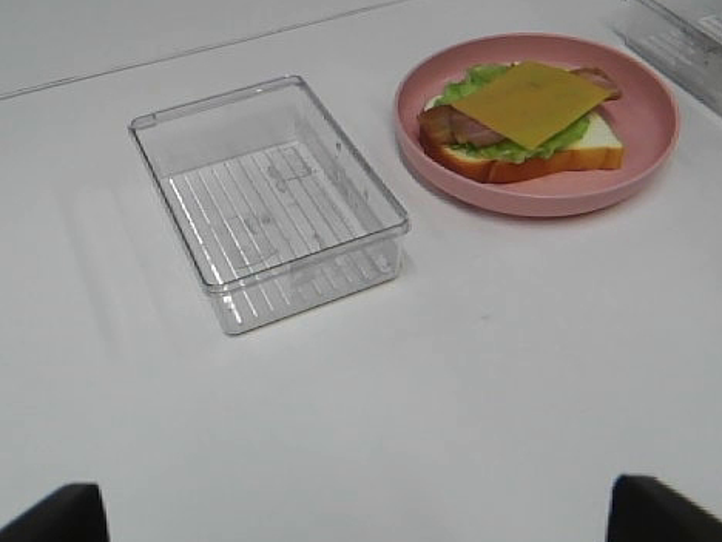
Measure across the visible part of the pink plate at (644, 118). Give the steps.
Actual span ≈ 20.4 cm
Opposite edges: (395, 125), (678, 125)
Span in the image = 678 − 395 = 283 px
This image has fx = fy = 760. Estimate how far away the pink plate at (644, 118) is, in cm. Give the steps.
Distance = focal length × actual span / span in the image = 760 × 20.4 / 283 = 54.8 cm
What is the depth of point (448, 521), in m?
0.39
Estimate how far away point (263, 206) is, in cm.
55.5
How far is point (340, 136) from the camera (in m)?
0.53
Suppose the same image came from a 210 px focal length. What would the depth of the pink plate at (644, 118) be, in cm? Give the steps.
Distance = focal length × actual span / span in the image = 210 × 20.4 / 283 = 15.1 cm
